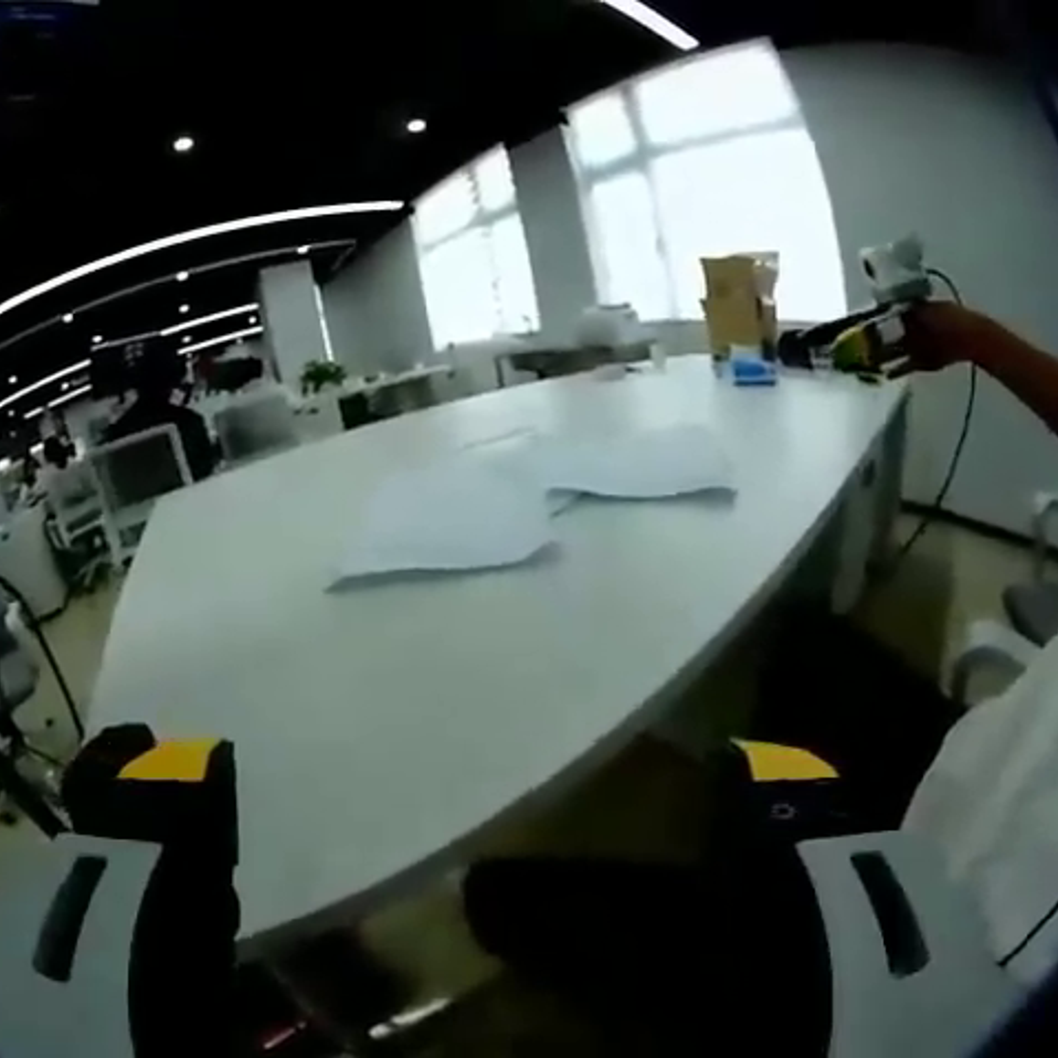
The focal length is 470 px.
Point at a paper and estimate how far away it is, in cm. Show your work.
Pixel: (442, 517)
Endpoints: (360, 521), (545, 506)
Size in the image = √((545 - 360)² + (521 - 506)²) = 186 px
True size ≈ 20.8 cm
Depth = focal length × true size / size in the image = 470 × 20.8 / 186 = 52.6 cm
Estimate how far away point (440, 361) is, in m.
4.768
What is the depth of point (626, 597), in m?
0.303
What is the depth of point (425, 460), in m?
0.753
